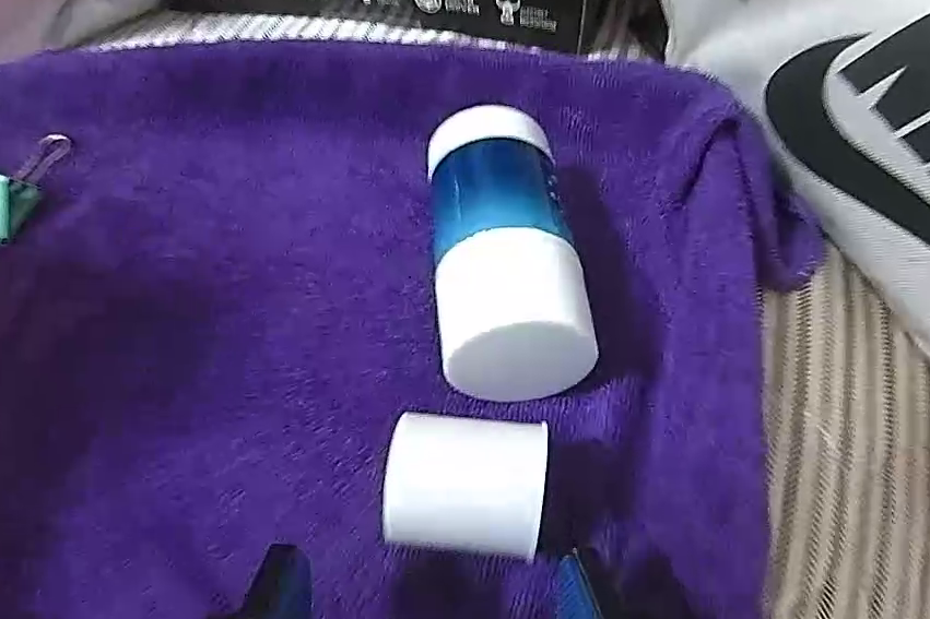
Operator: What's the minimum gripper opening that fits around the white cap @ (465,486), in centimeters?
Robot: 3.2 cm
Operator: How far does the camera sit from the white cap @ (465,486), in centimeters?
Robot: 13.3 cm
